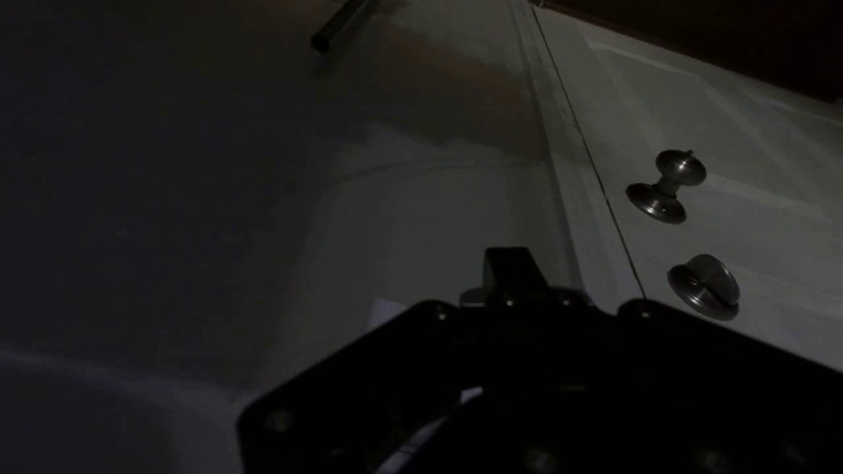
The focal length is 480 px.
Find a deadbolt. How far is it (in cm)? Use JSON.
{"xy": [705, 286], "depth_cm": 44.2}
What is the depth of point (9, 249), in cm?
26.7
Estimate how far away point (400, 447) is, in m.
0.11
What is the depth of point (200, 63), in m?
0.50
